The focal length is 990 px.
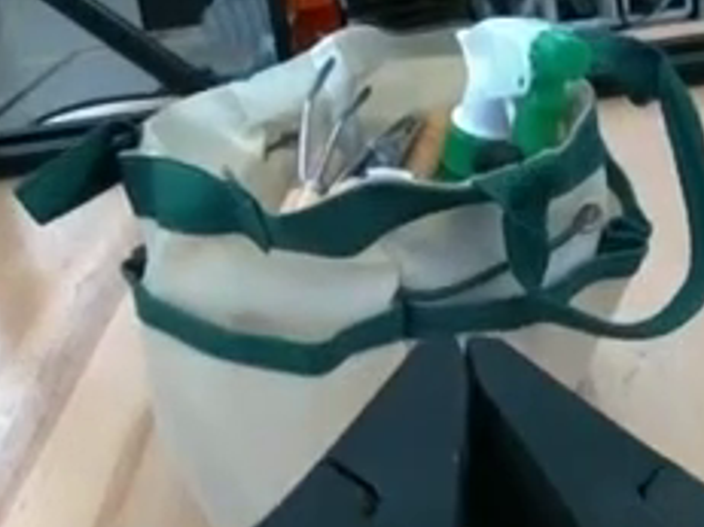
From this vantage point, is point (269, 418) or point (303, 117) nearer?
point (269, 418)

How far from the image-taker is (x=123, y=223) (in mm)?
650

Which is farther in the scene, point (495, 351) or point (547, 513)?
point (495, 351)

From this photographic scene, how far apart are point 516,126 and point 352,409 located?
0.104 m

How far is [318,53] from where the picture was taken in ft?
1.334

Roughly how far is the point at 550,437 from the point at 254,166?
1.028 ft

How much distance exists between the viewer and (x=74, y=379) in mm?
478

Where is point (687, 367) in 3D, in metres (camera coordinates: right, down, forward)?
(0.138, 0.042, 0.409)

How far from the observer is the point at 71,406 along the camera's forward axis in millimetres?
455

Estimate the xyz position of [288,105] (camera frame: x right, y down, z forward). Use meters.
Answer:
(-0.026, -0.064, 0.398)

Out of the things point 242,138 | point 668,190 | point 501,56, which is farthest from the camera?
point 668,190

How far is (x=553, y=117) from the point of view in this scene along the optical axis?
0.294 m

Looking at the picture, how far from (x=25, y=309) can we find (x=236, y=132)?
23.1 cm

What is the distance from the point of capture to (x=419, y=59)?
409 mm

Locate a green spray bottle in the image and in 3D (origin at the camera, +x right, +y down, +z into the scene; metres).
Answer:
(528,86), at (0.054, -0.054, 0.300)

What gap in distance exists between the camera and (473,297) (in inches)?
10.47

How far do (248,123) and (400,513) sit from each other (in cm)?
33.6

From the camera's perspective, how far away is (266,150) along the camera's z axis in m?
0.391
